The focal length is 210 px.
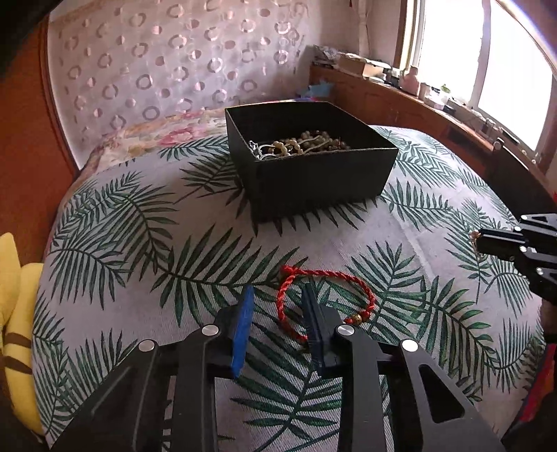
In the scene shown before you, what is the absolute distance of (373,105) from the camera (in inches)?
50.11

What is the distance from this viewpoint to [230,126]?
176 millimetres

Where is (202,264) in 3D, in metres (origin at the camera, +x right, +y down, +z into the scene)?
(-0.052, 0.019, 0.142)

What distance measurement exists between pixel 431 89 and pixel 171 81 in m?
2.075

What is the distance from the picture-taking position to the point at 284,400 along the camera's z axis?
0.090 meters

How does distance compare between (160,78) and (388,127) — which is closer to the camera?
(388,127)

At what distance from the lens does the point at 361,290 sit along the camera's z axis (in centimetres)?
13.3

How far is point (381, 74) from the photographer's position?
123.1cm

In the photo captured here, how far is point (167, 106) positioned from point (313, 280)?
203.8 centimetres

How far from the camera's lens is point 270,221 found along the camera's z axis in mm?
168

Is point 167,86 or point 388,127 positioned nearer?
point 388,127

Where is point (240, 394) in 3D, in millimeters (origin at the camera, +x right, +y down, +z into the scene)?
(-20, 85, 91)

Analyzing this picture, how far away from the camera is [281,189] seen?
144 millimetres

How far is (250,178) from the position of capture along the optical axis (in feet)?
0.489

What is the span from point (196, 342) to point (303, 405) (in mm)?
71

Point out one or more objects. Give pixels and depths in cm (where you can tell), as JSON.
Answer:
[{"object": "palm-leaf cover", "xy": [139, 250], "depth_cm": 14.5}, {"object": "black box", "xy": [313, 174], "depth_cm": 14.3}, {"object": "red cord bracelet", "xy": [352, 282]}]

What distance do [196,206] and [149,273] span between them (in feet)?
0.236

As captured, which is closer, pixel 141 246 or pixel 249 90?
pixel 141 246
